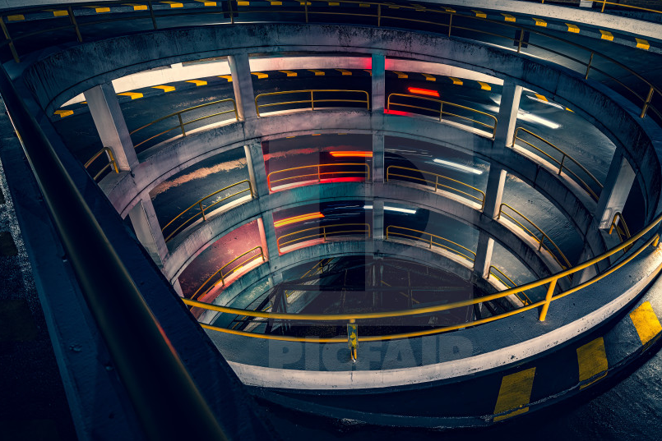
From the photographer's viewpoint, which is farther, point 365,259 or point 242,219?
point 365,259

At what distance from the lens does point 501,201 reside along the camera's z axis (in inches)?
577

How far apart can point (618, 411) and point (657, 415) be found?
1.18ft

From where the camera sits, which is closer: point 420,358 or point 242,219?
point 420,358

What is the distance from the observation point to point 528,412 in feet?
14.2

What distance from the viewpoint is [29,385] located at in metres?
2.78

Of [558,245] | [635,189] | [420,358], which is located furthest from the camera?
[558,245]

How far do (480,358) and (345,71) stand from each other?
19.8 m

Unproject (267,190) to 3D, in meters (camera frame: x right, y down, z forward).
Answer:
(-2.35, -1.18, 16.64)

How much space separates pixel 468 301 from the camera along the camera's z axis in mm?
4051

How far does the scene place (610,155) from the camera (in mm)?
13475

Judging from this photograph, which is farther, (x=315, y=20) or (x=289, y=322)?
(x=289, y=322)

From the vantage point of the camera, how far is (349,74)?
21.8 meters

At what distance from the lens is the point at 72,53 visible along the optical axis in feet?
33.7

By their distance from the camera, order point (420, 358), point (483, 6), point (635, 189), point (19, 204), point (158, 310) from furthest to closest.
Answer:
point (483, 6) > point (635, 189) > point (420, 358) > point (19, 204) > point (158, 310)

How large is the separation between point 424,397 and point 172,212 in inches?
557

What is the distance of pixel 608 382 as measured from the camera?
176 inches

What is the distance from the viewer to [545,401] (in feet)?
14.4

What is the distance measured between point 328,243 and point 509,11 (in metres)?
13.0

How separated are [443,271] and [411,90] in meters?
8.48

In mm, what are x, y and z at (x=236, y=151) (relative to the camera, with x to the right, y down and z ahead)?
(-4343, -3261, 20472)

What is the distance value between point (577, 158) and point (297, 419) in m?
13.2

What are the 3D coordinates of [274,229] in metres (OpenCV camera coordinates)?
(-2.21, 0.35, 17.54)
